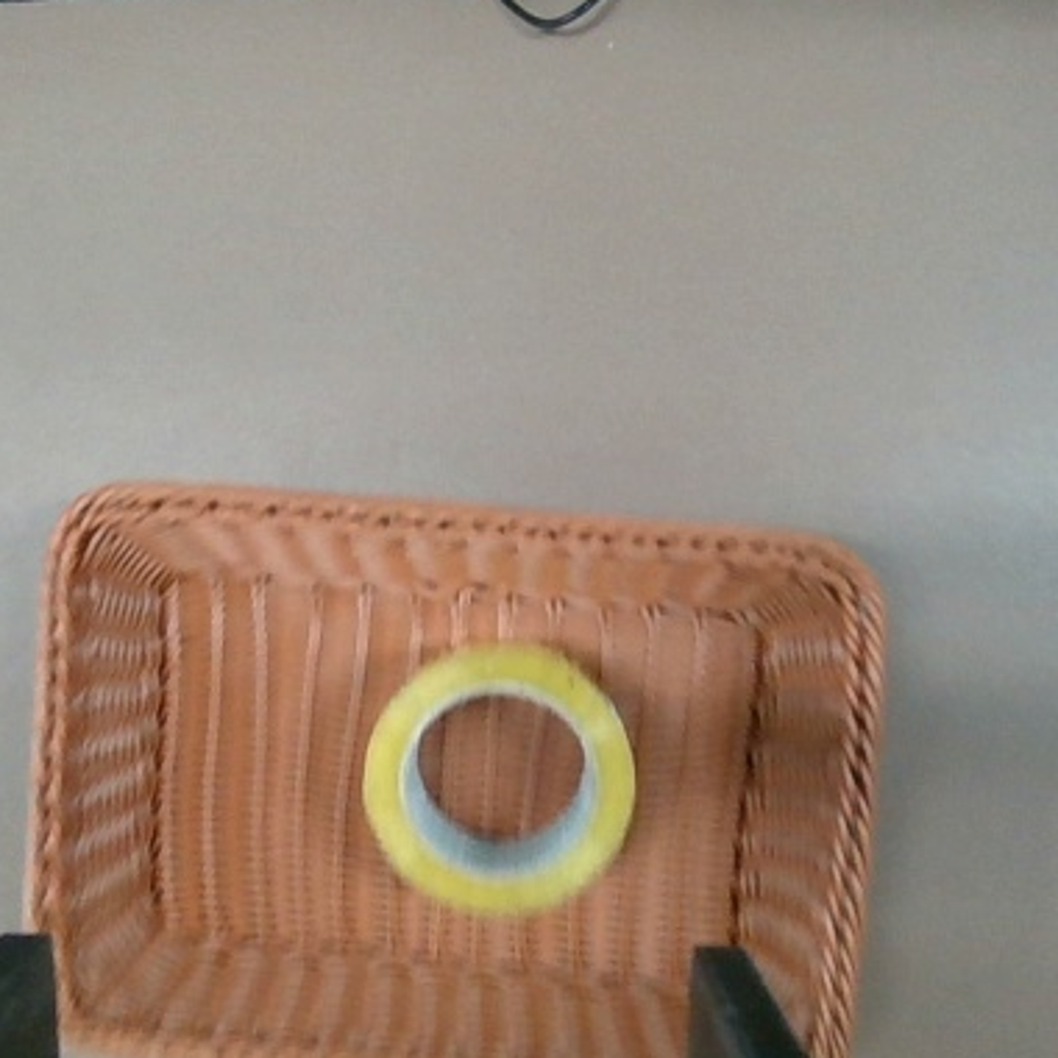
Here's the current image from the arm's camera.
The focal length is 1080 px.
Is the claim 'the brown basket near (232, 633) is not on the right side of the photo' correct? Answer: Yes.
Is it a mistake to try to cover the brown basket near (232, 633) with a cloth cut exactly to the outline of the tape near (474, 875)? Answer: Yes.
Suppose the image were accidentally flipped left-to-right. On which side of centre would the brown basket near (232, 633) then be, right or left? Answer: Right.
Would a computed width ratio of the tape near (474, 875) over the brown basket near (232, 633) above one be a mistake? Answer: Yes.
